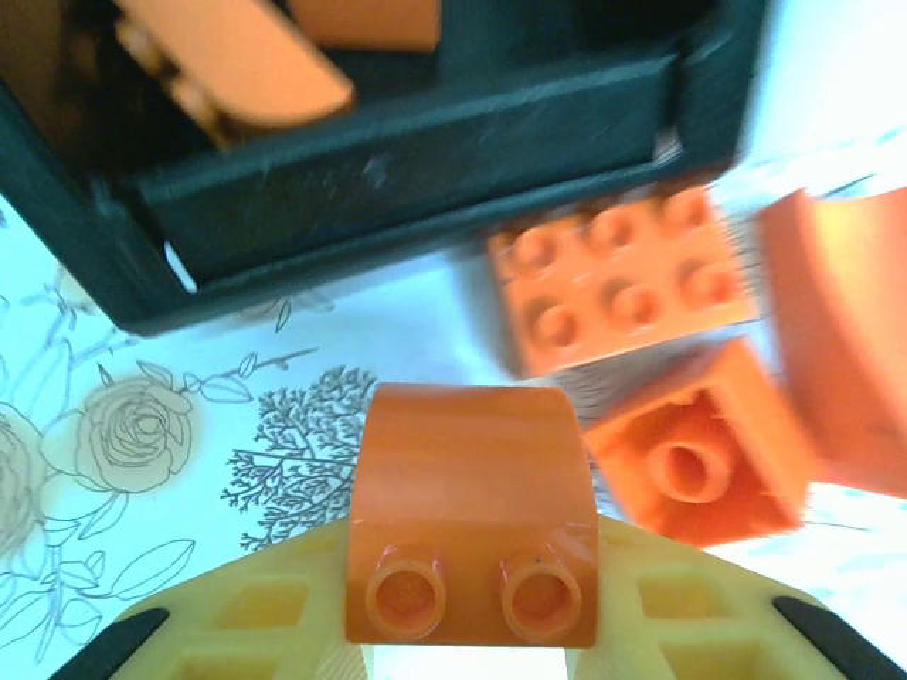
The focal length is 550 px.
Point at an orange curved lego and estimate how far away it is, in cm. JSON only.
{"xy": [836, 255], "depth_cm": 11.5}
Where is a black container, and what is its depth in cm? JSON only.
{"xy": [543, 105], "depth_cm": 9.0}
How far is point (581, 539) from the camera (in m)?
0.07
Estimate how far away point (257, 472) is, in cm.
12.6
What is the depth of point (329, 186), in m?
0.09
